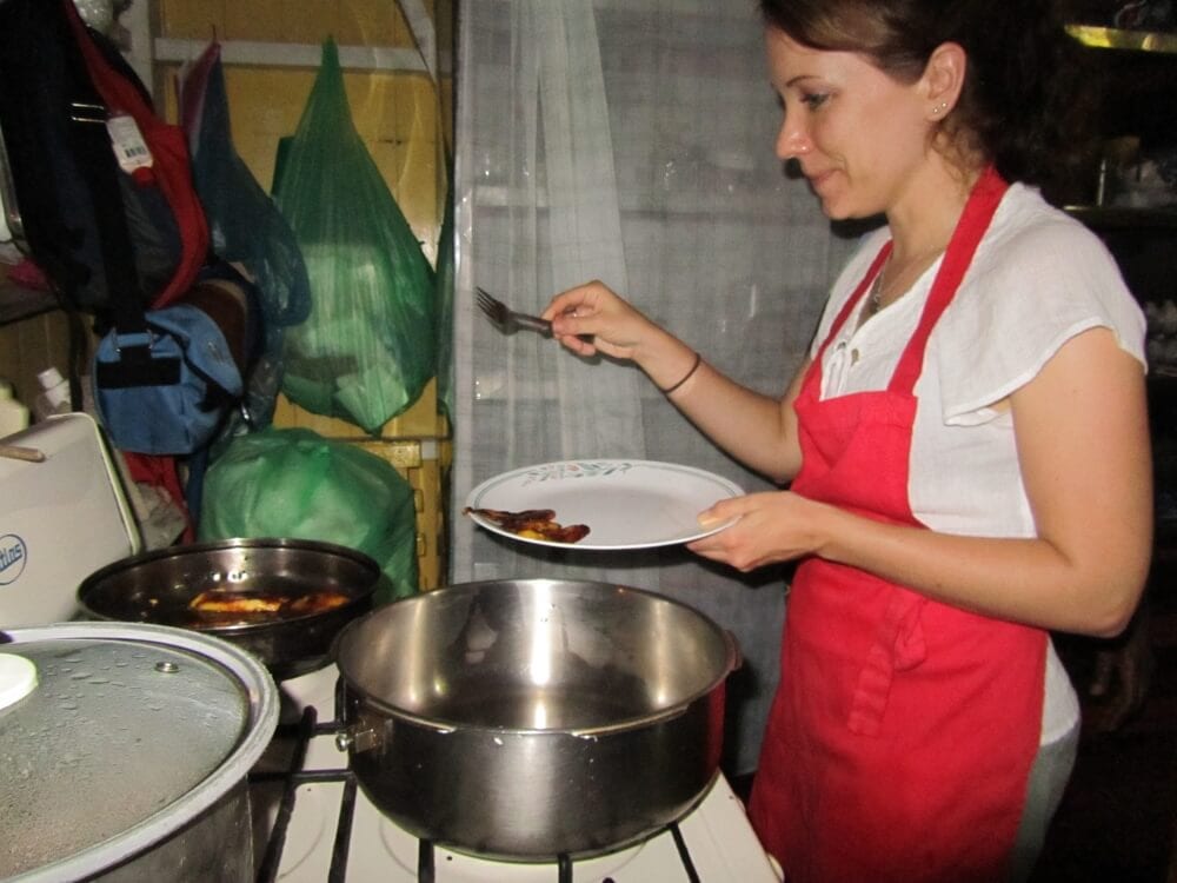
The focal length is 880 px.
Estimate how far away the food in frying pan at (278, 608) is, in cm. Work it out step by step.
Edges: (189, 605), (345, 605)
Real size ~ 21.2 cm
Size in pixels = 345 - 189 = 156 px
Depth = focal length * real size / size in pixels = 880 * 21.2 / 156 = 119.6 cm
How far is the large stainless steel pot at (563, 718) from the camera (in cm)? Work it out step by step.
Edges: (337, 663), (738, 663)
Real size ~ 38.7 cm
Size in pixels = 738 - 337 = 401 px
Depth = focal length * real size / size in pixels = 880 * 38.7 / 401 = 84.9 cm
